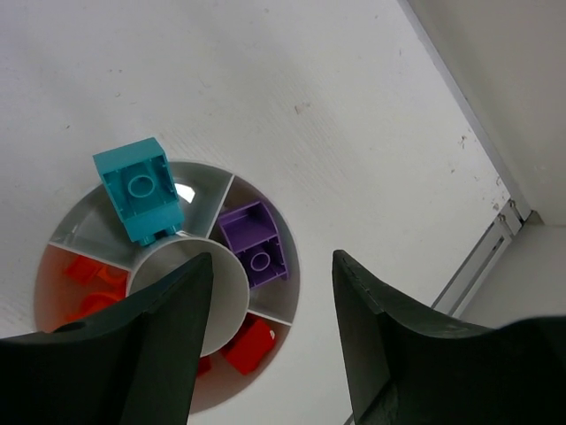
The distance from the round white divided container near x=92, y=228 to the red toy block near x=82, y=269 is 2.7 centimetres.
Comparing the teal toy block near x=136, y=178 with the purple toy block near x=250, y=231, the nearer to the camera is the teal toy block.
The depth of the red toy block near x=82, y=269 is 20.3 centimetres.
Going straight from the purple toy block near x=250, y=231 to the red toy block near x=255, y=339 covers 6.8 centimetres.
